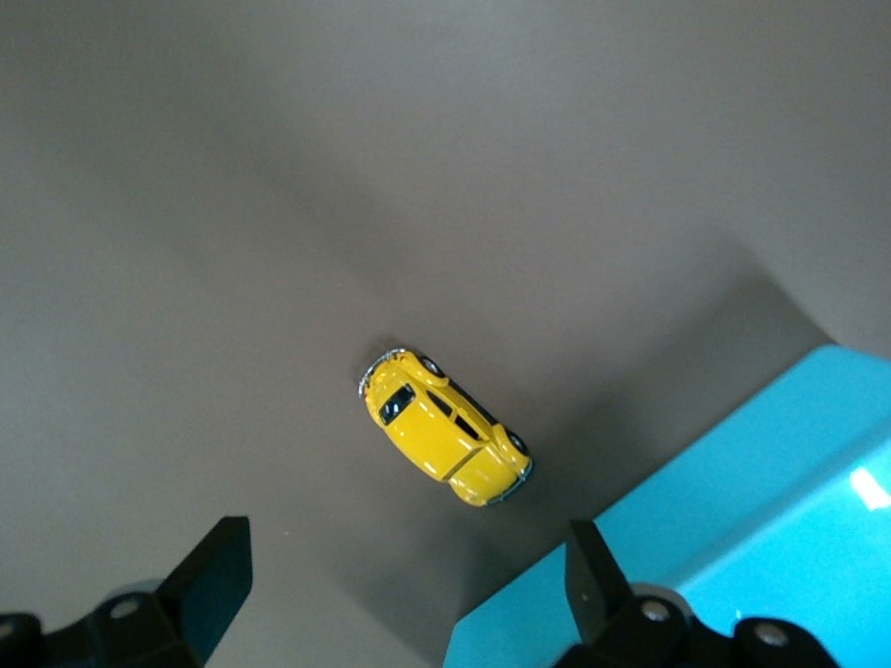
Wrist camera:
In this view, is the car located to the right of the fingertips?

Yes.

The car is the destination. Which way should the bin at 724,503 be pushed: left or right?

Left.

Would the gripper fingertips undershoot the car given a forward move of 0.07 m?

Yes.

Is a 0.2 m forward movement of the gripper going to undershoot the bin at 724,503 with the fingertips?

No.

